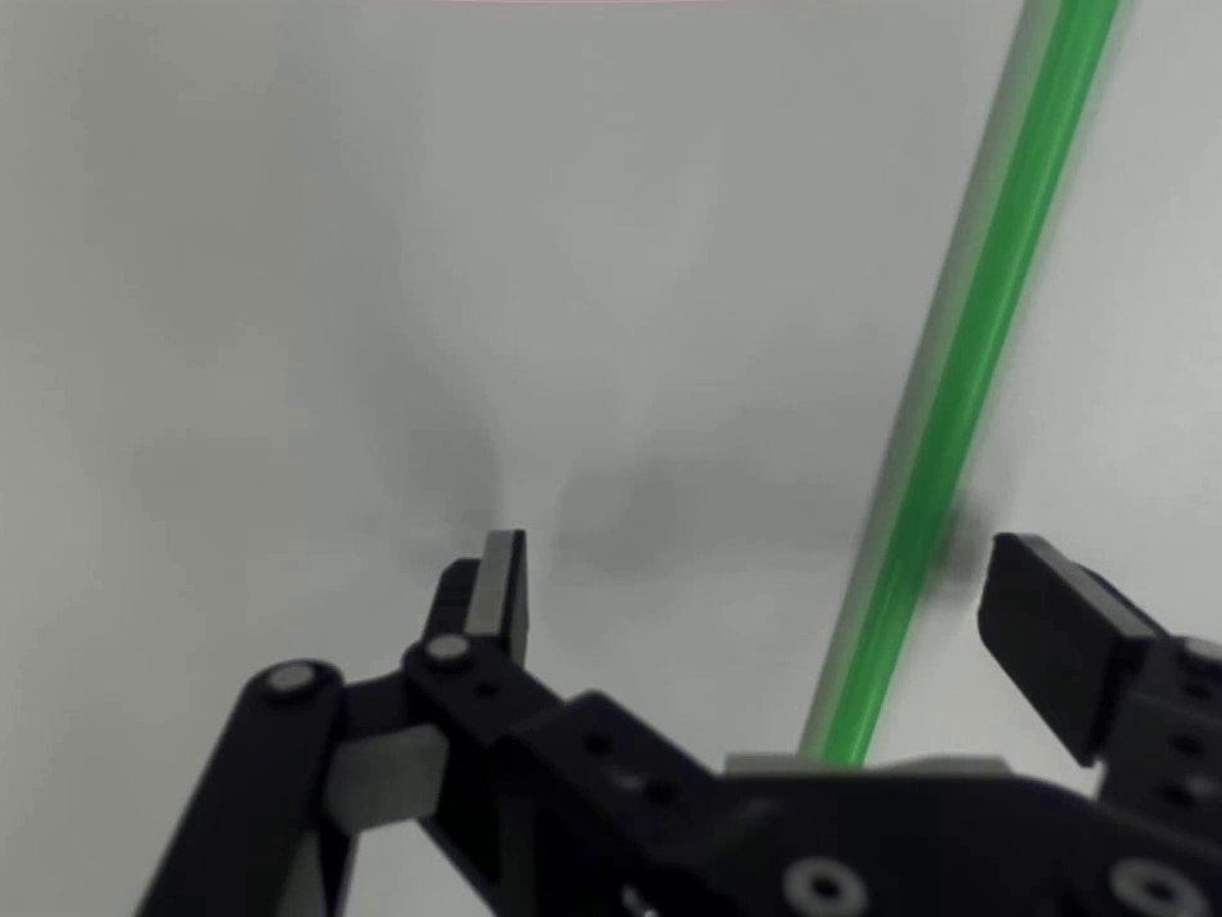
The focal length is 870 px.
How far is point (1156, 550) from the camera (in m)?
0.162
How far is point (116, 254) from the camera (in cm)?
15.2
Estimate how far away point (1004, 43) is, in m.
0.137
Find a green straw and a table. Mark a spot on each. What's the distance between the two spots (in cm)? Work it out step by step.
Green straw: at (970, 368), depth ~ 15.3 cm
Table: at (33, 319), depth ~ 15.6 cm
Offset in the image plane ~ 16.7 cm
Depth offset = 15.6 - 15.3 = 0.3 cm
Total distance = sqrt(offset in the image plane**2 + depth offset**2) = sqrt(16.7**2 + 0.3**2) = 16.7 cm
